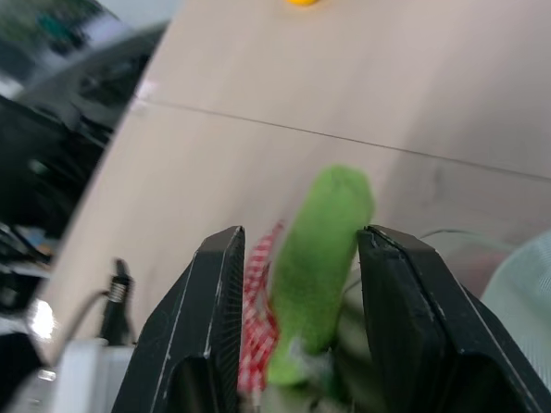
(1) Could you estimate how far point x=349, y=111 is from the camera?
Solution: 30.8 centimeters
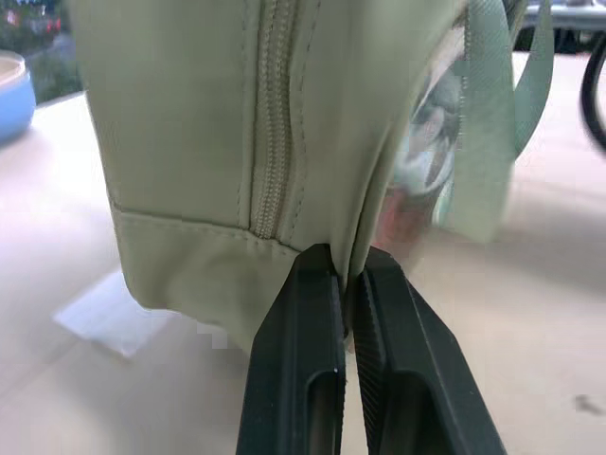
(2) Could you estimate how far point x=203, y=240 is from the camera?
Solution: 11.9 centimeters
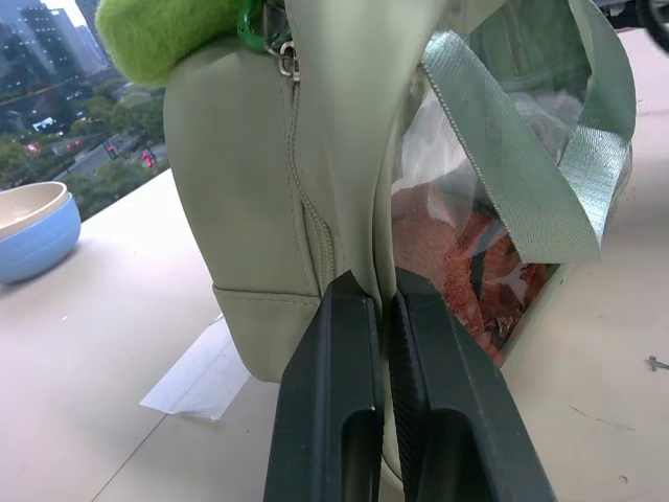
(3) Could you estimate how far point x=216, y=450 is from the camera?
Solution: 19.2 centimeters
